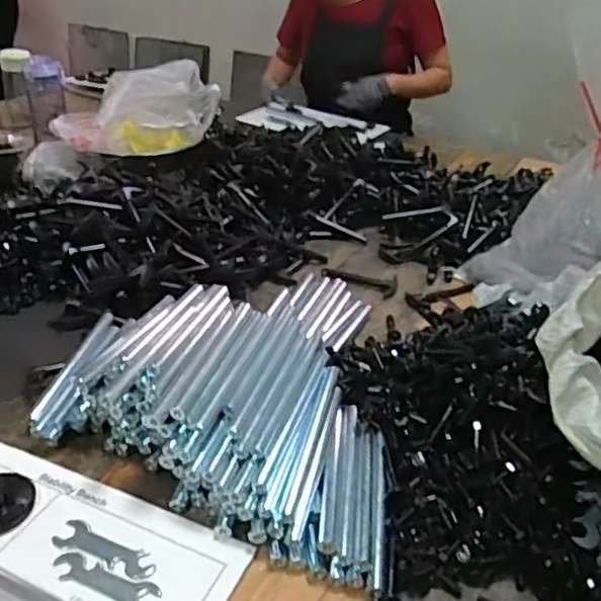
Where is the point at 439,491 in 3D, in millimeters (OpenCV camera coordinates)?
(129, 177, 585)

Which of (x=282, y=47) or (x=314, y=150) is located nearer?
(x=314, y=150)

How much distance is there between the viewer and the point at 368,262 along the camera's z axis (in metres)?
1.098

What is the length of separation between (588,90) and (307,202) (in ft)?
1.765

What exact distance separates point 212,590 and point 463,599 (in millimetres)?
210

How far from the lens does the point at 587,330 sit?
0.564 meters

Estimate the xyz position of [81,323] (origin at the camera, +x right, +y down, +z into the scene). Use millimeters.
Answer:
(-298, 31, 856)

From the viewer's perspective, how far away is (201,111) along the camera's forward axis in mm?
1249

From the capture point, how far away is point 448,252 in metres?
1.083

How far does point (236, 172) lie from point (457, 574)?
882 mm

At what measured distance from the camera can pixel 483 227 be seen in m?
1.126

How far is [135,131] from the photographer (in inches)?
45.77

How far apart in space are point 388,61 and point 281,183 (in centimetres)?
111.4

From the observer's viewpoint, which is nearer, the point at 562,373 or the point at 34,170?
the point at 562,373

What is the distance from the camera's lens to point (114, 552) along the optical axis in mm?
535

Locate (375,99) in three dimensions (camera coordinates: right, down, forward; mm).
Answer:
(239, -636, 1993)

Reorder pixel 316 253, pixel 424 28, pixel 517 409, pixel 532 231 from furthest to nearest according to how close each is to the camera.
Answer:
pixel 424 28 → pixel 316 253 → pixel 532 231 → pixel 517 409

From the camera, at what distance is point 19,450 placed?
637 millimetres

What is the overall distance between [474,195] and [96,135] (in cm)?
72.8

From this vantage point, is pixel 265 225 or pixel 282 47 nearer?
pixel 265 225

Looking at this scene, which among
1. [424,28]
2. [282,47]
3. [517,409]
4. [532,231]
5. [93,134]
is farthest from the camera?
[282,47]

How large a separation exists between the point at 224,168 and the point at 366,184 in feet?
0.932

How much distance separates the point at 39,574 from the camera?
514mm
